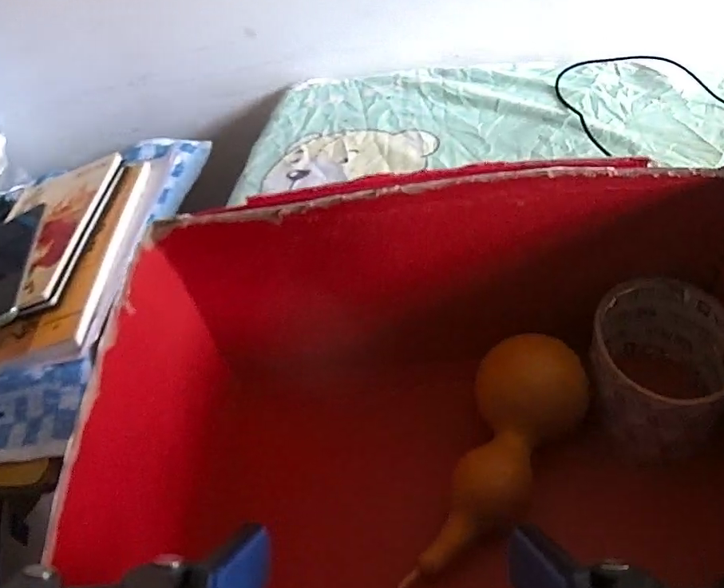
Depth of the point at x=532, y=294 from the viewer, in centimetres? Around 31.0 centimetres.
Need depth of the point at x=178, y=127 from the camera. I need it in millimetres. Around 735 millimetres.
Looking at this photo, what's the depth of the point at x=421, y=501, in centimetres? Around 29.2 centimetres.
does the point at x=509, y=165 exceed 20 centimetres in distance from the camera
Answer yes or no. Yes.
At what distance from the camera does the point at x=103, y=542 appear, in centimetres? Around 19.9 centimetres.
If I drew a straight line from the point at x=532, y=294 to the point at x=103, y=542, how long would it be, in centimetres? Around 24.1 centimetres.
